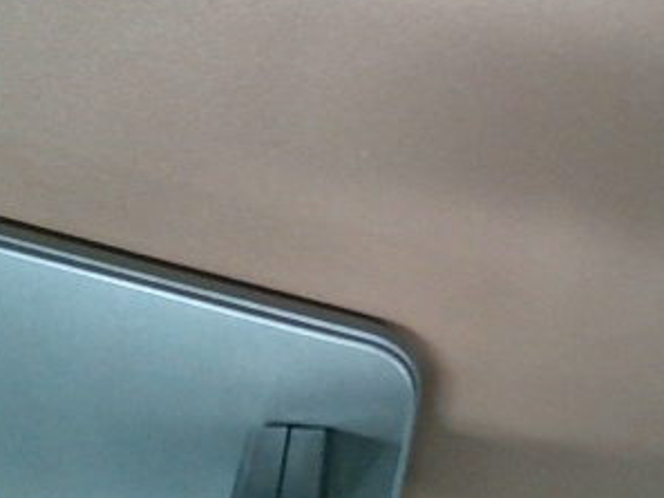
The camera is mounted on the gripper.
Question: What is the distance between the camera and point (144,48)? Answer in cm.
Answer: About 15.7 centimeters.

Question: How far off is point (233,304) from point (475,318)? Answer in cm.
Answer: About 4.5 centimeters.

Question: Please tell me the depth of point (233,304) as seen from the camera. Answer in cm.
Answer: I'd estimate 16.3 centimeters.

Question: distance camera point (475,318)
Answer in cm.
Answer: Depth: 15.9 centimeters.

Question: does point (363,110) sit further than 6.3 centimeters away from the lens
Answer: yes

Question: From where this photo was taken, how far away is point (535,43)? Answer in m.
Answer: About 0.138 meters.

